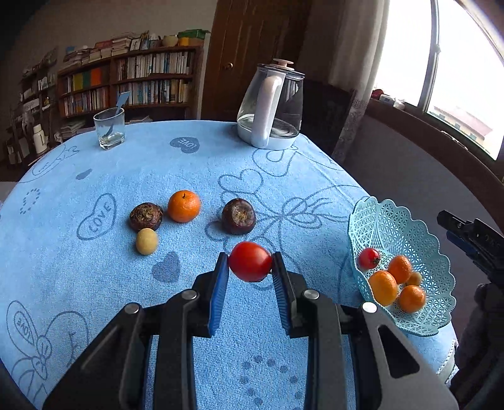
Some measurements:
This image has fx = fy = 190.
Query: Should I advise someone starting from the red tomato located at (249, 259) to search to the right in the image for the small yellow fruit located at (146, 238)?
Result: no
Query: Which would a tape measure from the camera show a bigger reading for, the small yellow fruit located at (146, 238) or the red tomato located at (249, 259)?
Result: the small yellow fruit
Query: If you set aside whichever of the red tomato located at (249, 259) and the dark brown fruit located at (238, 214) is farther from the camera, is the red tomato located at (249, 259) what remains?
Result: yes
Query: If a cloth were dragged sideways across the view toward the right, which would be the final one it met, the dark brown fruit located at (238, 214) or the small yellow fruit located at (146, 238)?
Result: the dark brown fruit
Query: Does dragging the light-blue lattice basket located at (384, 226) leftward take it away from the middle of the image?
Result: no
